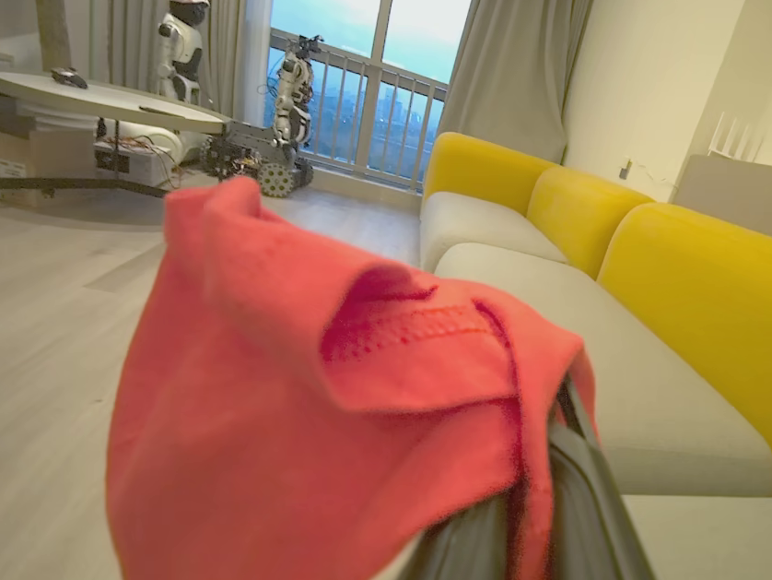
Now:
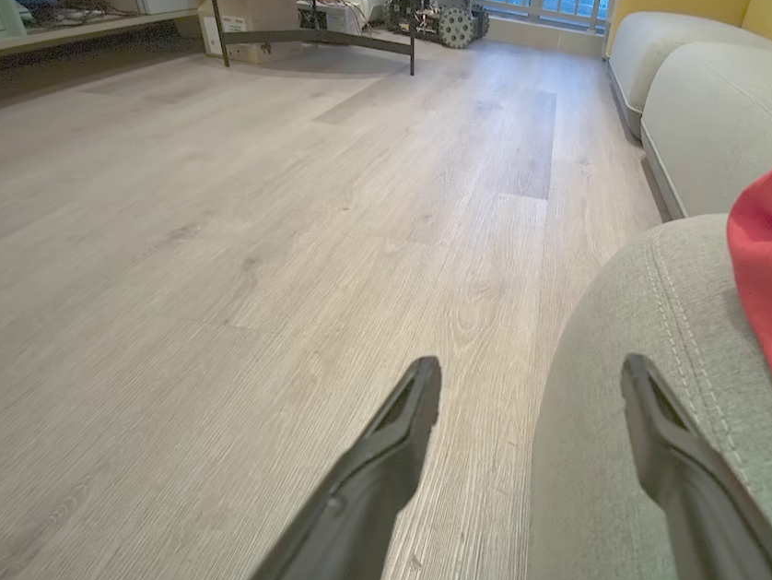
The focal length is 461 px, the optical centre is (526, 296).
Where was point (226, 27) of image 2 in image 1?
[0, 170]
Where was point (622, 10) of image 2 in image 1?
[430, 187]
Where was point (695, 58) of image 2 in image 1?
[461, 263]
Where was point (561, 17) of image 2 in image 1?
[384, 176]
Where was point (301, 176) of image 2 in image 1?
[53, 361]
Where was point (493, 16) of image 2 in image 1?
[318, 167]
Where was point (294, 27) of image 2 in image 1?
[86, 173]
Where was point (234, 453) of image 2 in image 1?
out of view
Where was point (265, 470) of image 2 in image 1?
out of view
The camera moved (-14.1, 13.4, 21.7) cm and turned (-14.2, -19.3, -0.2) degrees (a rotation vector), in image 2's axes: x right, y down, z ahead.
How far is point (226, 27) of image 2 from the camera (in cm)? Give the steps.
Same point in image 1: (0, 170)
Lens distortion: too large to triangulate
Depth ≈ 173.7 cm
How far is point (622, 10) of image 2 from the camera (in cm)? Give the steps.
Same point in image 1: (430, 187)
Lens distortion: small
Corrected for the turn = (430, 187) rotated by (14.2, 19.3, 0.2) degrees = (587, 57)
Shift in y = 57 - 10 = 47 px
Pixels from centre = 57 - 296 = -239 px
Depth = (focal length * move down - pixels from centre * move ahead) / shift = (461 * 13.4 - (-239) * 21.7) / 47 = (6177.4 - (-5186.3)) / 47 = 11363.7 / 47 = 241.8 cm
